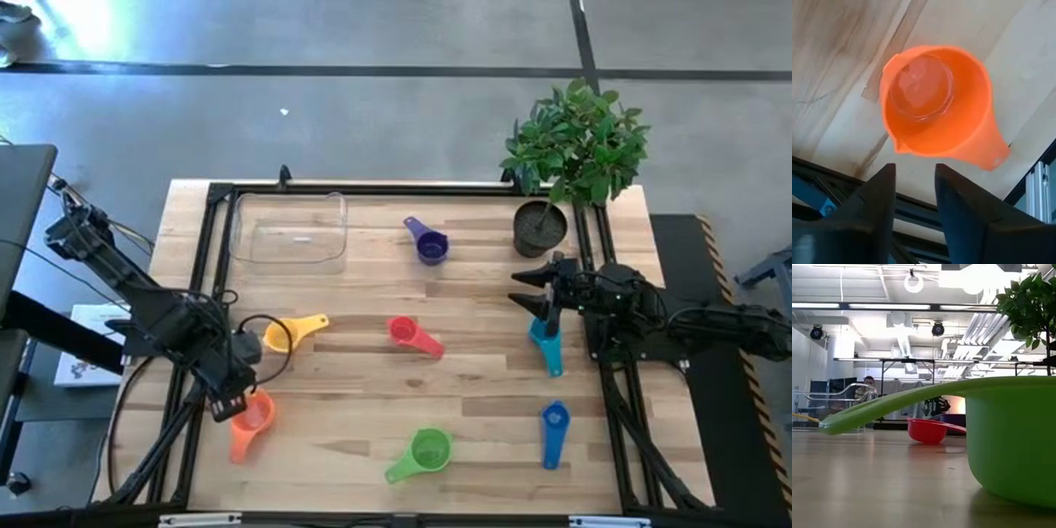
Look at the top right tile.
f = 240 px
If the gripper were to line up with the orange cup at (935, 106), would it shift left or right?
a) right
b) left
a)
Question for the scene: gripper goes 6 cm ahead in its facing direction — is the orange cup at (935, 106) still beyond it?
a) Yes
b) No
a)
